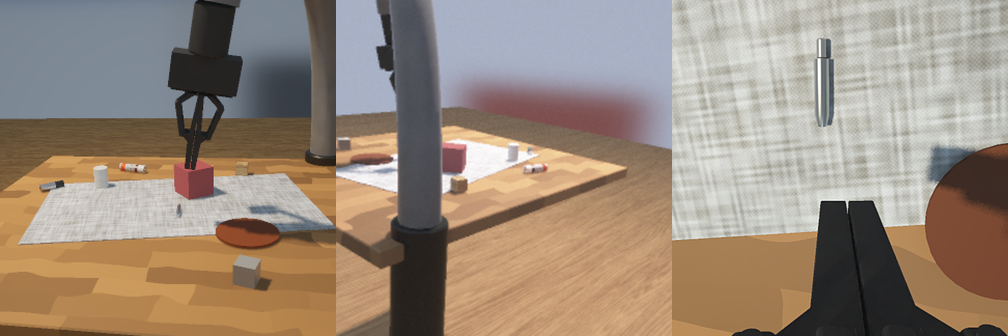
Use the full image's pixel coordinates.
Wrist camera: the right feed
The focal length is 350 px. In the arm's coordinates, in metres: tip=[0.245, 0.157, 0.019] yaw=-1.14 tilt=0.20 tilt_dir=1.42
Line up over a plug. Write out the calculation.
Plug: at (821, 84)
Going straight down, the gripper lands at: (861, 158)
Offset right in the picture ~ -0.023 m
Offset up in the picture ~ 0.045 m
Picture right, in the arm's axes = (cos(yaw), sin(yaw)) = (cos(-1.14), sin(-1.14)) = (0.418, -0.909)
Picture up, in the arm's axes = (-sin(yaw), cos(yaw)) = (0.909, 0.418)
Move = offset right * picture right + offset up * picture up = -0.023 * (0.418, -0.909) + 0.045 * (0.909, 0.418) = (0.031, 0.040) m
New position = tip + move = (0.245, 0.157) + (0.031, 0.040) = (0.276, 0.197) m
Distance to move = sqrt(0.031**2 + 0.040**2) = 0.051 m
Lined up already (within 0.02 m)? 0.051 >= 0.02, so no
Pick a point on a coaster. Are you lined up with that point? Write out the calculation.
Coaster: at (999, 221)
Going straight down, the gripper lands at: (861, 158)
Offset right in the picture ~ 0.084 m
Offset up in the picture ~ -0.034 m
Picture right, in the arm's axes = (cos(yaw), sin(yaw)) = (cos(-1.14), sin(-1.14)) = (0.418, -0.909)
Picture up, in the arm's axes = (-sin(yaw), cos(yaw)) = (0.909, 0.418)
Move = offset right * picture right + offset up * picture up = 0.084 * (0.418, -0.909) + (-0.034) * (0.909, 0.418) = (0.004, -0.091) m
New position = tip + move = (0.245, 0.157) + (0.004, -0.091) = (0.249, 0.066) m
Distance to move = sqrt(0.004**2 + (-0.091)**2) = 0.091 m
Lined up (within 0.02 m)? 0.091 >= 0.02, so no
